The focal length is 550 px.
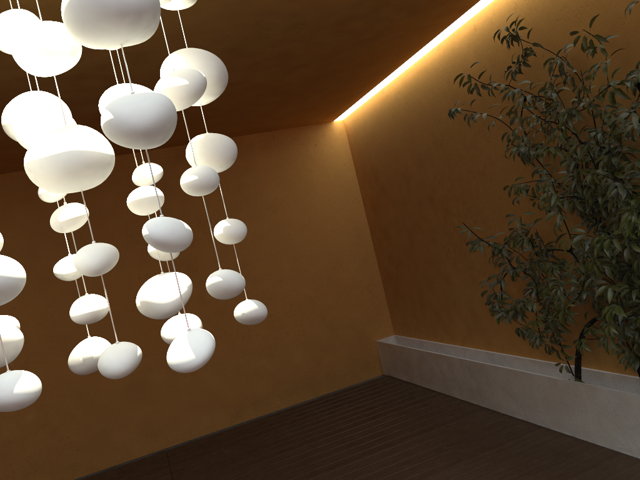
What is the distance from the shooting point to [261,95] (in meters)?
4.76

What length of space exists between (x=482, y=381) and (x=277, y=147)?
3.31m

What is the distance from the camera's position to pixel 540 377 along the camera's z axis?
12.7 ft

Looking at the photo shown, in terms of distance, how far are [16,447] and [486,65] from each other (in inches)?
208

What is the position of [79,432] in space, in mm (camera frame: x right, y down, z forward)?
(-2321, 1851, 5339)

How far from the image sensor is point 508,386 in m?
4.22

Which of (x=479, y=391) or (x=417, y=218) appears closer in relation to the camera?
(x=479, y=391)

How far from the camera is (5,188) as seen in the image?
5308mm

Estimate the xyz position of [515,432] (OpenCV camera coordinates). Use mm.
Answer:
(1394, 1372, 3944)

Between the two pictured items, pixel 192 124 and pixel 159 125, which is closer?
pixel 159 125

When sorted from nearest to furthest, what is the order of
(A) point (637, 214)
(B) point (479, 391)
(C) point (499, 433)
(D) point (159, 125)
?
1. (D) point (159, 125)
2. (A) point (637, 214)
3. (C) point (499, 433)
4. (B) point (479, 391)

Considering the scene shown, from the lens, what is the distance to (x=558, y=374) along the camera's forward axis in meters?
4.02

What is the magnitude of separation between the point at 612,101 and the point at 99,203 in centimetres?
464

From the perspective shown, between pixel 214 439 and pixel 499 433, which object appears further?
pixel 214 439

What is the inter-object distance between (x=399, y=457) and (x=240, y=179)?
336cm

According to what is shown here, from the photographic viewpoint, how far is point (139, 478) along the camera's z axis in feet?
15.9

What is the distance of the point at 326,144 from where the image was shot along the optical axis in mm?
6425

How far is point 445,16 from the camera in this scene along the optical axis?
12.9ft

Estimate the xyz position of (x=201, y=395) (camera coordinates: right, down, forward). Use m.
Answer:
(-1.23, 1.61, 5.74)

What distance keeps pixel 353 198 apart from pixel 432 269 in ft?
4.96

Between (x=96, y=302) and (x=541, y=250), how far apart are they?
9.38 ft

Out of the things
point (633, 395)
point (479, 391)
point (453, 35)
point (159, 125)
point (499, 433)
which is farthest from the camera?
point (479, 391)

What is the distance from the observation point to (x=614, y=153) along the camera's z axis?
2884mm
